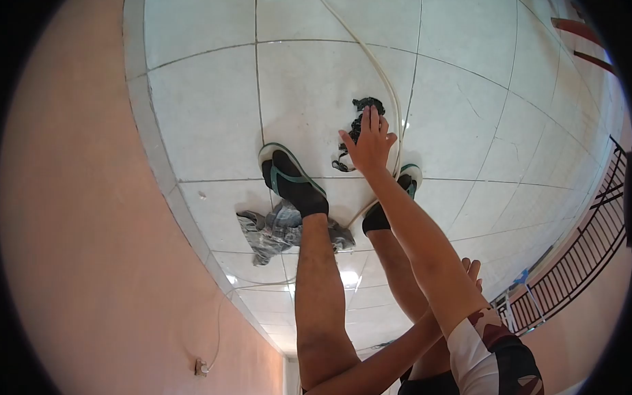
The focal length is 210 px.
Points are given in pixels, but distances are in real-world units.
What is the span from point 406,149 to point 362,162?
21.0cm

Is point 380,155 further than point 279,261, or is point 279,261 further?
point 279,261

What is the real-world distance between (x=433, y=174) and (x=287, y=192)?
1.644ft

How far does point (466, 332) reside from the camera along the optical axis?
163 mm

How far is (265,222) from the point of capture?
2.380 feet

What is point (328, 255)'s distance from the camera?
0.50m

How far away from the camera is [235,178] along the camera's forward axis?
0.64m

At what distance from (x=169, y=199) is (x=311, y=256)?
0.52m

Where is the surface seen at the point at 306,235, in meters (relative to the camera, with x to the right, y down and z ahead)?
(-0.025, 0.099, 0.539)

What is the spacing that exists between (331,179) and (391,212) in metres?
0.31

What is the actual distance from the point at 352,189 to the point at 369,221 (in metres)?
0.16

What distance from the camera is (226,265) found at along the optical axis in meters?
0.97

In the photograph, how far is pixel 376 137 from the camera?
1.548 feet

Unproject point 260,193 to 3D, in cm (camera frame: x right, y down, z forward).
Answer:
(-18.5, -1.2, 68.2)

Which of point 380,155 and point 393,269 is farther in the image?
point 393,269

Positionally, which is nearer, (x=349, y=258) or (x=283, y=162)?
(x=283, y=162)

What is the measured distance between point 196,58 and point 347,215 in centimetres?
70.2

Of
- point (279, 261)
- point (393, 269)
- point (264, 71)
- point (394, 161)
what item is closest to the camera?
point (264, 71)

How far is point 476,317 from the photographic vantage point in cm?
16.8

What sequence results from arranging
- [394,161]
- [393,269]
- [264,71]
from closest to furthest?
[264,71], [393,269], [394,161]

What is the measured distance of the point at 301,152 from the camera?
0.59m

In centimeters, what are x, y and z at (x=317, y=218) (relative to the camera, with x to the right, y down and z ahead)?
(0.3, 5.7, 56.9)

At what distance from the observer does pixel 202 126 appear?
1.680ft
